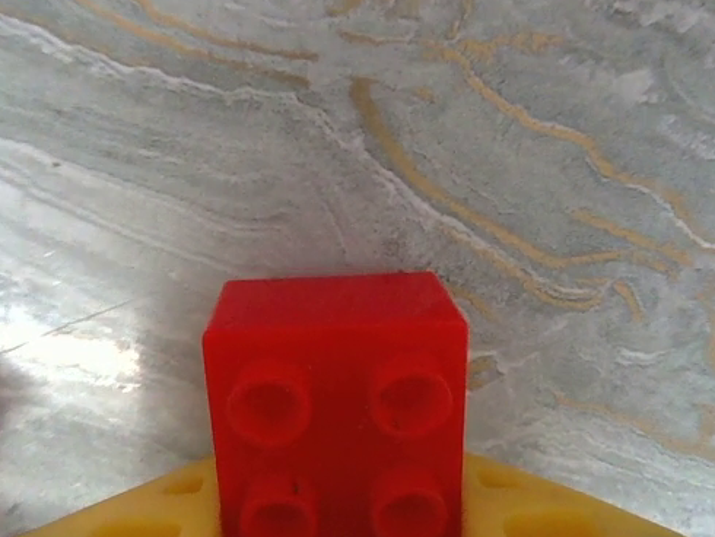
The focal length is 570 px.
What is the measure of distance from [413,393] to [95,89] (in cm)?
6.0

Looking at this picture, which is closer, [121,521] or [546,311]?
[121,521]

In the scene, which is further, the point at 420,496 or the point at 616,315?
the point at 616,315

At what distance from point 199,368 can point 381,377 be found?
3.6cm

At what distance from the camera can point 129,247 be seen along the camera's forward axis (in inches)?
3.33

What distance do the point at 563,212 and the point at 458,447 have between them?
41mm

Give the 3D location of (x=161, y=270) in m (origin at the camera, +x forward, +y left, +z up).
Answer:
(0.086, 0.030, 0.000)

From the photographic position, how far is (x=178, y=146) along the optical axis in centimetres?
8.1

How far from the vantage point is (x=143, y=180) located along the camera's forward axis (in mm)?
82

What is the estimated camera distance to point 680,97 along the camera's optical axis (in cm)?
8.7

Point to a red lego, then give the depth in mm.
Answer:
[337,415], 71 mm

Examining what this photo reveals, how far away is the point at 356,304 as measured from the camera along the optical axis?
0.076 metres

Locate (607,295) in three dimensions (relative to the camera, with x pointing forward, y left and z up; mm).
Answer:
(95, -41, -4)

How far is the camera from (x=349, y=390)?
71 mm

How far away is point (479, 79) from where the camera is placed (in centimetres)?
8.3

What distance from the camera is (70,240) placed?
8.3 centimetres

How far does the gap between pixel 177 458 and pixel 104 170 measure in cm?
4.9
